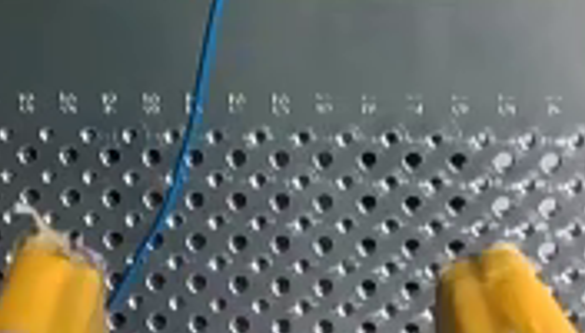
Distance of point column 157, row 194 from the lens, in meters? Roughly 0.468 m.
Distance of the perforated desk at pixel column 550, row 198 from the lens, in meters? Roughly 0.448 m.
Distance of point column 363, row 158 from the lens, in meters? Roughly 0.456 m.
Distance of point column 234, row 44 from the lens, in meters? Roughly 0.447 m.
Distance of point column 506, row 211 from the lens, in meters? Roughly 0.453 m.
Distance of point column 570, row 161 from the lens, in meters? Roughly 0.443 m.
